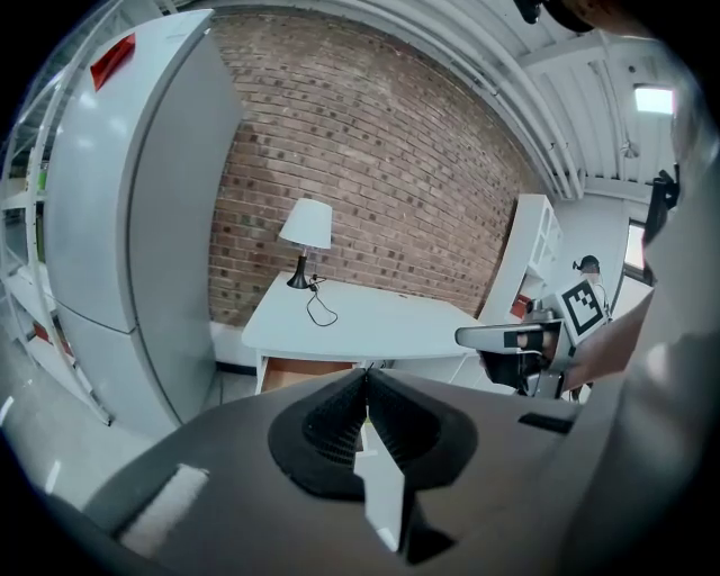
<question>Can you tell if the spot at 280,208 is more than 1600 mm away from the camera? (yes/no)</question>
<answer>No</answer>
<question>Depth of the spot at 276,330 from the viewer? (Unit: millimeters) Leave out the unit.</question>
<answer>408</answer>
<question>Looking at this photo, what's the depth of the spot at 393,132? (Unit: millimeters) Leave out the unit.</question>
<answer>780</answer>
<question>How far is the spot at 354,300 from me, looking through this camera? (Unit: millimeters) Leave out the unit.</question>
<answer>774</answer>
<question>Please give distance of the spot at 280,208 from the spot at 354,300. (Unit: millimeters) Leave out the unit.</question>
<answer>597</answer>
